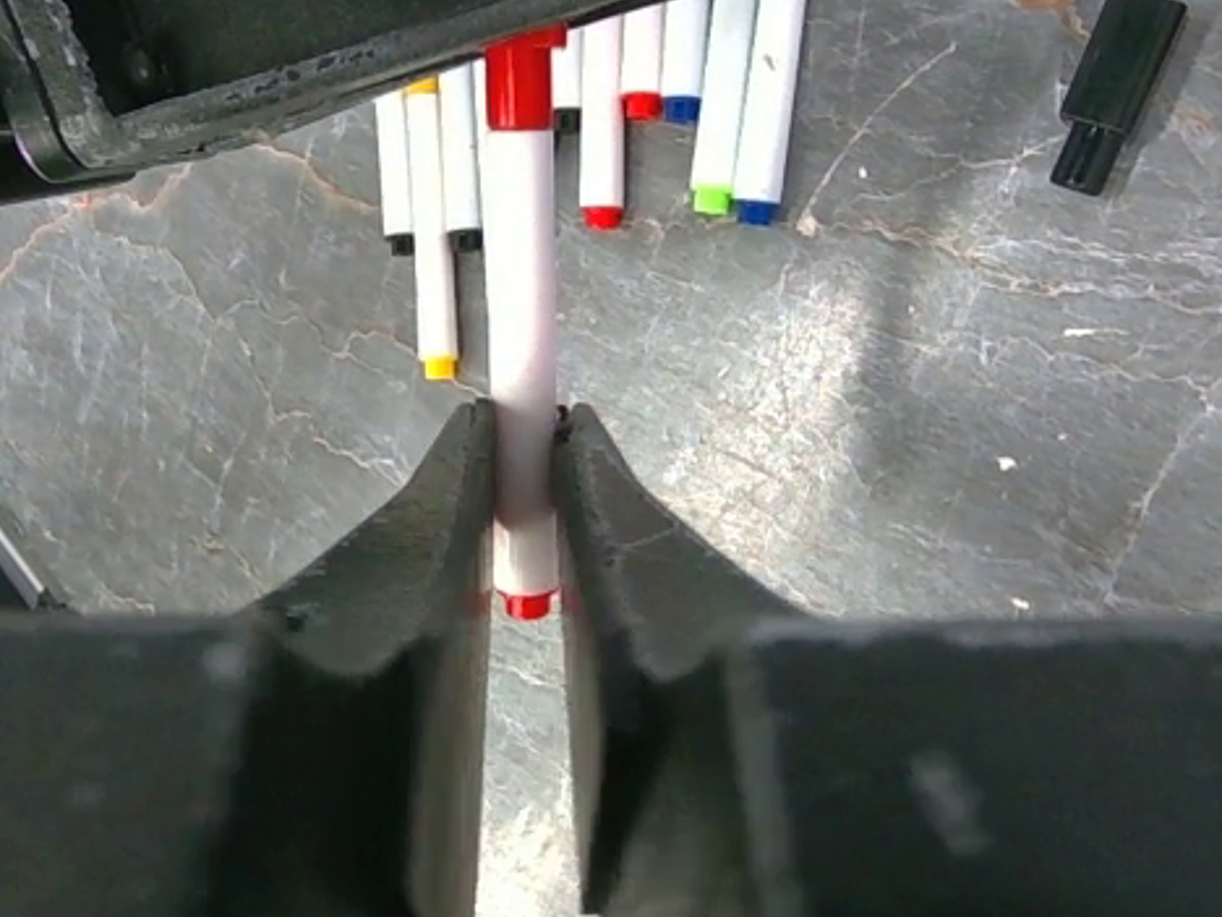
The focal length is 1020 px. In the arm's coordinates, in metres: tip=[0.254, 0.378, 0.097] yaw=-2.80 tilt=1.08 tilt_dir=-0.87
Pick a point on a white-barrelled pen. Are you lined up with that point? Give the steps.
White-barrelled pen: pixel (531, 320)
Where the gripper would land if it went straight down: (743, 427)
Gap right in the picture: about 0.008 m (measured parallel to the ground, though from here the point appears left of the landing spot)
Gap up in the picture: about 0.016 m
Picture right, in the arm's axes = (cos(yaw), sin(yaw)) = (cos(-2.80), sin(-2.80)) = (-0.942, -0.335)
Picture up, in the arm's axes = (-sin(yaw), cos(yaw)) = (0.335, -0.942)
Move = gap right * picture right + gap up * picture up = 0.008 * (-0.942, -0.335) + 0.016 * (0.335, -0.942) = (-0.002, -0.018) m
Target = tip + move = (0.254, 0.378) + (-0.002, -0.018) = (0.252, 0.360) m
Length of the move = sqrt((-0.002)^2 + (-0.018)^2) = 0.018 m
Lined up (within 0.02 m)? 0.018 < 0.02, so yes
